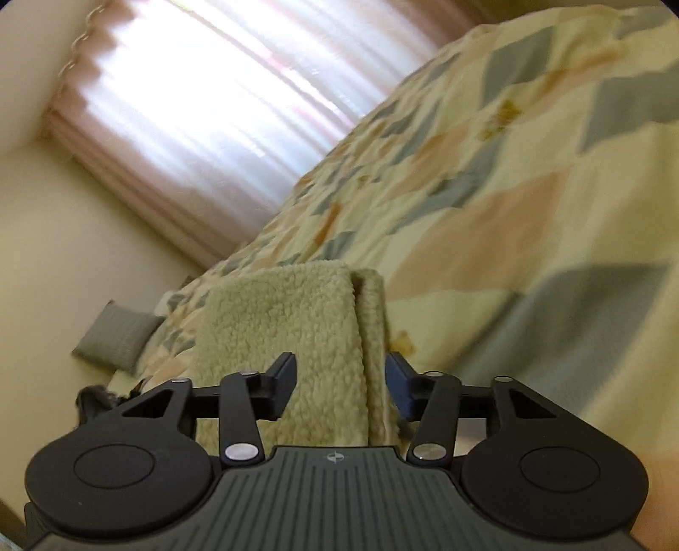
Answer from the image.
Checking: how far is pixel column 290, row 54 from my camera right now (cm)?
roughly 146.7 centimetres
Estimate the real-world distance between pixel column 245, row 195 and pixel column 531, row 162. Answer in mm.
roughly 2033 millimetres
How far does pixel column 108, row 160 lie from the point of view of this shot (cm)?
roughly 180.5 centimetres
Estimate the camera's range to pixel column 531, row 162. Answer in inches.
roughly 10.3 inches
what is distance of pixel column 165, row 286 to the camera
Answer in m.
roughly 2.018 metres
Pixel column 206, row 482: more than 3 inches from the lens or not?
nope
